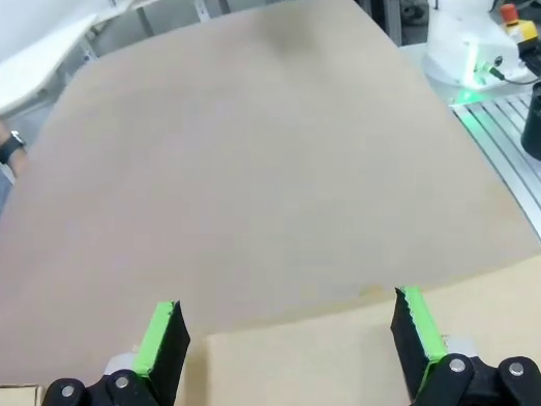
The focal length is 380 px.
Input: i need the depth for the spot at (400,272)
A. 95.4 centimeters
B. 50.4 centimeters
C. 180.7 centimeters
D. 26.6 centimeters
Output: D.
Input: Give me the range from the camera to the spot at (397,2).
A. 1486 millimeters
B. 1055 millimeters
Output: A.
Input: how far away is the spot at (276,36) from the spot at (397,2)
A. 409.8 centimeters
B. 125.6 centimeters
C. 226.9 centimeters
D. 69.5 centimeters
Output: B.
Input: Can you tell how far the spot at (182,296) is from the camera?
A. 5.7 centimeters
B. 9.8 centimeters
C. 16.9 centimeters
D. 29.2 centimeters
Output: D.
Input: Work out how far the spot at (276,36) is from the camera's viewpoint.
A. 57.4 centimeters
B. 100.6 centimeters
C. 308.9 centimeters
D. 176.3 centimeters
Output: A.
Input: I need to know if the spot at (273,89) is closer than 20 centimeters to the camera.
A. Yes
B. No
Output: B.
